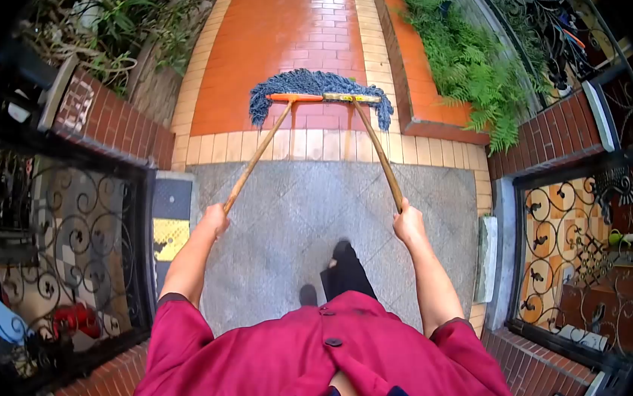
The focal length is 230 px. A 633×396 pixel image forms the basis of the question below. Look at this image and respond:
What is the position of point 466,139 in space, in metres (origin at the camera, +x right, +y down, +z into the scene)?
(1.044, -0.418, 1.331)

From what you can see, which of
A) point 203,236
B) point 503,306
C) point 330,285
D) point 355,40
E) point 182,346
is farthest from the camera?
point 355,40

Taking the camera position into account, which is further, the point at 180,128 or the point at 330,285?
the point at 180,128

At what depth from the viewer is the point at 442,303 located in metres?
0.331

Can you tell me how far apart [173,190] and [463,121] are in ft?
6.092

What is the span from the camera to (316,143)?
1.362 metres

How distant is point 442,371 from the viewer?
169 mm

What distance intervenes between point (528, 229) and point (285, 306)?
6.066 ft

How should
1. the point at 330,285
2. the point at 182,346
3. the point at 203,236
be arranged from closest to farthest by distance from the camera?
the point at 182,346 < the point at 203,236 < the point at 330,285

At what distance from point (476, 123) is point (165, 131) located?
1.963m

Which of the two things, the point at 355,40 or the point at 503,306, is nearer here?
the point at 503,306

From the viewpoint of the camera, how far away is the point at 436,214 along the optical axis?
131.0 cm

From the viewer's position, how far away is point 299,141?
1.393 m

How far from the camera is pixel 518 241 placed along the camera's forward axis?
111.8cm

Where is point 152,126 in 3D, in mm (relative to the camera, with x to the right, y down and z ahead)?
(-1001, -454, 1108)

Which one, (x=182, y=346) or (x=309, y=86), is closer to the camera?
(x=182, y=346)

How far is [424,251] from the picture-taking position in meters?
0.416

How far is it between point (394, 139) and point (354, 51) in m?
0.773

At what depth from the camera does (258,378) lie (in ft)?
0.558

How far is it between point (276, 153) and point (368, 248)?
778 millimetres

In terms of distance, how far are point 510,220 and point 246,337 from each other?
1738 mm

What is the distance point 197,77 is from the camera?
1.431 m

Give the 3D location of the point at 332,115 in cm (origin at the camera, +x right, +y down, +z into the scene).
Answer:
(10.2, -52.2, 139.4)
